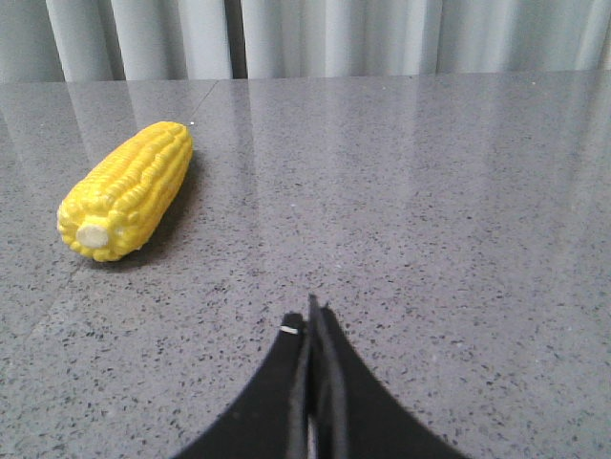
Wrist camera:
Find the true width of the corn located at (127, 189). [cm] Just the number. 5.2
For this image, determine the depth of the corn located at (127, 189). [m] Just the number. 0.264
